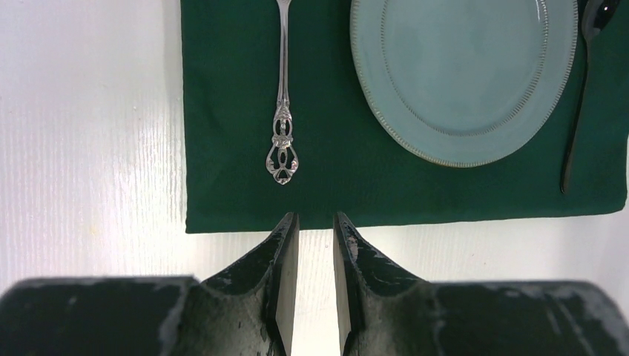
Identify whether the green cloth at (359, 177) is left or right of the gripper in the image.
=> right
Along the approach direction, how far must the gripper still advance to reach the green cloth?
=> 0.095 m
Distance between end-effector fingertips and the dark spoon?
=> 0.358 m
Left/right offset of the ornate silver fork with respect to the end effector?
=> left 0.026 m
